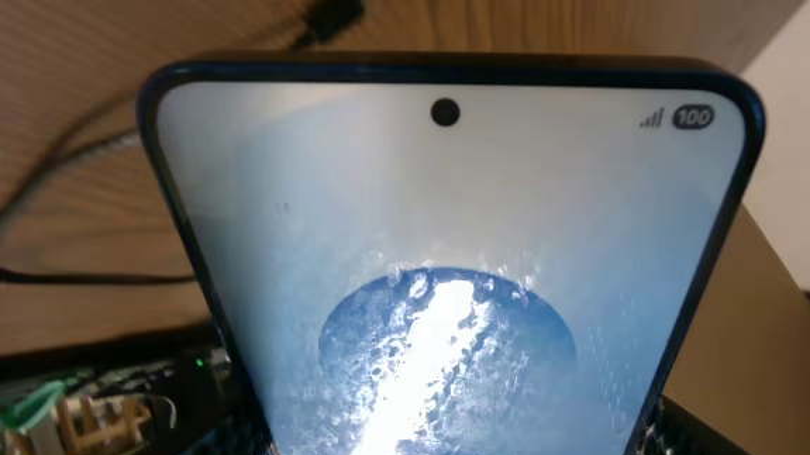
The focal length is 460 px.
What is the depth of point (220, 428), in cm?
7.7
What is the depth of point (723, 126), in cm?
5.6
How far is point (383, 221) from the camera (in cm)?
6.6
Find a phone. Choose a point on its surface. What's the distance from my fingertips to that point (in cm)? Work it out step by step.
Where the fingertips would meet: pixel (450, 415), depth ≈ 9.5 cm
Phone: pixel (452, 212), depth ≈ 6.5 cm
Ahead = object depth − fingertip depth = 6.5 − 9.5 = -3.0 cm
Right of the fingertips ≈ 0.1 cm
Down from the fingertips ≈ -4.0 cm
Total distance = √(ahead² + right² + down²) = √((-3.0)² + 0.1² + (-4.0)²) = 5.0 cm
